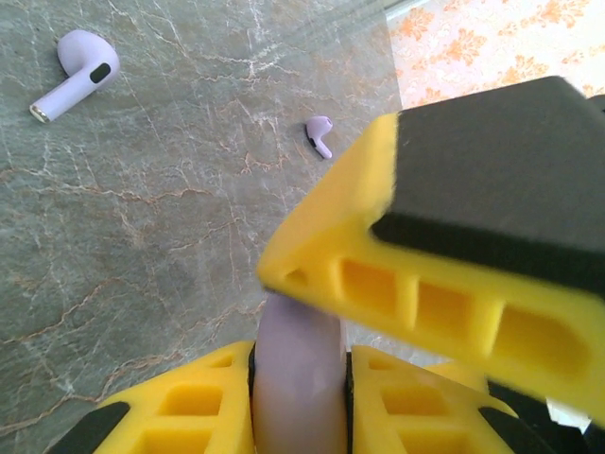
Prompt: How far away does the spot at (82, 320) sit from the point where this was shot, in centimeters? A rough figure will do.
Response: Around 10 centimeters.

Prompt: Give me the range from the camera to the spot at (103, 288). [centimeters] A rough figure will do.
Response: Around 11 centimeters.

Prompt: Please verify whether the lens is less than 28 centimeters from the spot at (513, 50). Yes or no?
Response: No

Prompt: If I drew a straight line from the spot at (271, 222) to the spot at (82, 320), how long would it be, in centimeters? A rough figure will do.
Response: About 10 centimeters, straight-line.

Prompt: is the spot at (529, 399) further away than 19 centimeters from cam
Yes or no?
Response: No

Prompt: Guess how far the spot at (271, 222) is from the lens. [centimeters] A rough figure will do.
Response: It's about 19 centimeters away.

